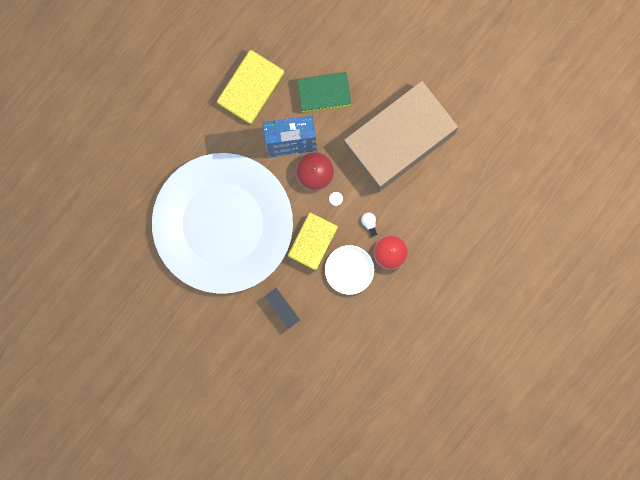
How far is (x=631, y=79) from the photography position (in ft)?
12.271

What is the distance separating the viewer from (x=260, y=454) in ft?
12.096

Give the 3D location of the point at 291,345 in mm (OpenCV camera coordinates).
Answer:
(-51, 187, 3703)

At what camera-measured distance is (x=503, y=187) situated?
3.725 meters

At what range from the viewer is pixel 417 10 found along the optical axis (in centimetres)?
375.4

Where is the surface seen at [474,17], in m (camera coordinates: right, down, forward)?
(0.278, -0.400, 3.752)

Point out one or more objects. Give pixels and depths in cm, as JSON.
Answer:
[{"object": "plate", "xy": [222, 223], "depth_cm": 371.9}, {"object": "sponge", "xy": [324, 92], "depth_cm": 370.3}]

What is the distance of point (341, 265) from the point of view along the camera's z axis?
12.175 feet

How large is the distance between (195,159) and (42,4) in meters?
0.398

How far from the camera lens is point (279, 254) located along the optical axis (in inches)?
145.71

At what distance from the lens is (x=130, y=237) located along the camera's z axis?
3.723m

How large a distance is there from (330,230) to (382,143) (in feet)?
0.597

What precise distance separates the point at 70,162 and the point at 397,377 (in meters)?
0.699

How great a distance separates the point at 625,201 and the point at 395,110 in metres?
0.448

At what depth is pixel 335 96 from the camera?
3702mm
